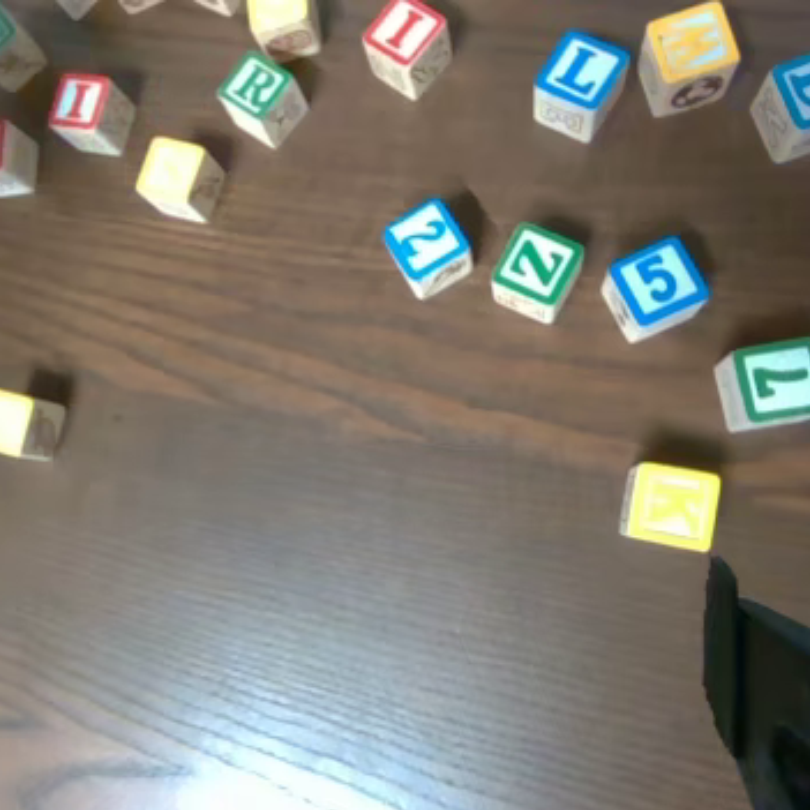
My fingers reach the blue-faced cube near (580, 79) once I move 0.119 m to the right, 0.068 m up and 0.285 m forward.
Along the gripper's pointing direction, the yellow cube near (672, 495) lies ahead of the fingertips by 0.183 m.
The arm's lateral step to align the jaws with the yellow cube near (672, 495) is 0.143 m to the right.
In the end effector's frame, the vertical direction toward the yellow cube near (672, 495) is down.
